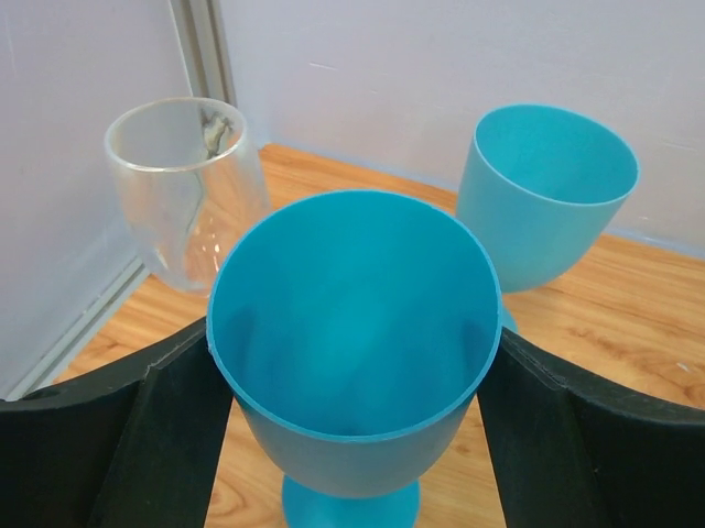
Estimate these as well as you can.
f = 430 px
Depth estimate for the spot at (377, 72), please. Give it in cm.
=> Approx. 39.0 cm
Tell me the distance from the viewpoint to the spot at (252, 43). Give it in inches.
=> Approx. 16.2 in
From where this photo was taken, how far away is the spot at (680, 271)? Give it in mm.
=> Approx. 391 mm
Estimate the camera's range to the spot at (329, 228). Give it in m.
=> Approx. 0.148 m
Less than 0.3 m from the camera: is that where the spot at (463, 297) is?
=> Yep
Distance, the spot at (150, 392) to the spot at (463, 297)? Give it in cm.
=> Approx. 9.2 cm
